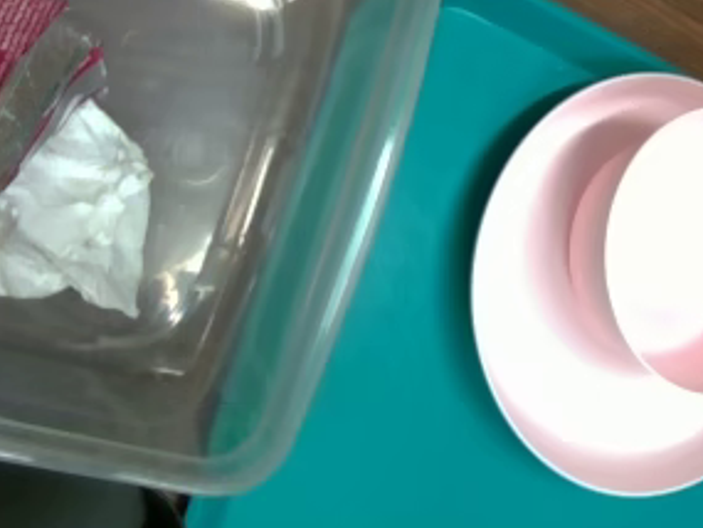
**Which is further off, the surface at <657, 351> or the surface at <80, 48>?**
The surface at <657, 351>

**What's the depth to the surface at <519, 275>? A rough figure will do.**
Roughly 33 cm

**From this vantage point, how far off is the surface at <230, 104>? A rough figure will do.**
Roughly 31 cm

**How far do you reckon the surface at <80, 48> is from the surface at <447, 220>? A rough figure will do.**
Roughly 15 cm

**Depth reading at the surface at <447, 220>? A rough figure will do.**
Roughly 34 cm

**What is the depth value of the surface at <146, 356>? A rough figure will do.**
Roughly 30 cm

